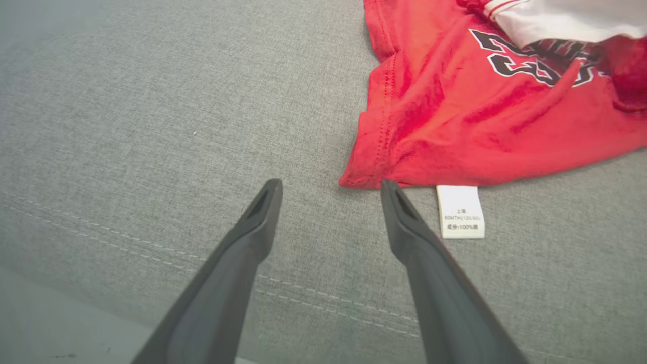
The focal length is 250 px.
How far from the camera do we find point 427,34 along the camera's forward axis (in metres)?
0.245

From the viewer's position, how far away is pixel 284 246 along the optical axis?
5.31 inches

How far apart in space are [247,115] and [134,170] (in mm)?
74

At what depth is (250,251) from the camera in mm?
76

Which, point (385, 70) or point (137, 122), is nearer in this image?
point (137, 122)

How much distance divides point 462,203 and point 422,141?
0.149ft

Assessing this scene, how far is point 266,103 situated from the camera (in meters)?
0.170

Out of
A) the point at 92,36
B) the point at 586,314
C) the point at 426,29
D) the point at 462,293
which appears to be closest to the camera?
the point at 462,293

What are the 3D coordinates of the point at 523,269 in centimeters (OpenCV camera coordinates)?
(11.6, 5.5, 13.9)

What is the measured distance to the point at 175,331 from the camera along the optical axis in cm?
5.3

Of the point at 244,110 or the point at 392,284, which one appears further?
the point at 244,110

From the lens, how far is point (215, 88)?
172 millimetres

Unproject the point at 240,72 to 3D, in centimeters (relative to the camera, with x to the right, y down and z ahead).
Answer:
(-6.1, -7.6, 18.2)

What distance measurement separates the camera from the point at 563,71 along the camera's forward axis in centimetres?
23.8

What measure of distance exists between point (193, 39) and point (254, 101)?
0.089 meters

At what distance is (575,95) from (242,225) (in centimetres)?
30.2

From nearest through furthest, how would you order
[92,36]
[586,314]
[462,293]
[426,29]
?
[462,293] → [586,314] → [92,36] → [426,29]

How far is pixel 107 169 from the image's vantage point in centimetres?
14.1

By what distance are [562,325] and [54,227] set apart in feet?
0.974

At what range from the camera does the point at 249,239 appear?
0.252 feet

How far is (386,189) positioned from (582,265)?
0.148 meters

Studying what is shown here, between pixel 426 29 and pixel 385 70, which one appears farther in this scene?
pixel 426 29

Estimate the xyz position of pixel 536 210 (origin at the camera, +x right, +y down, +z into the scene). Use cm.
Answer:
(13.6, 2.3, 15.3)
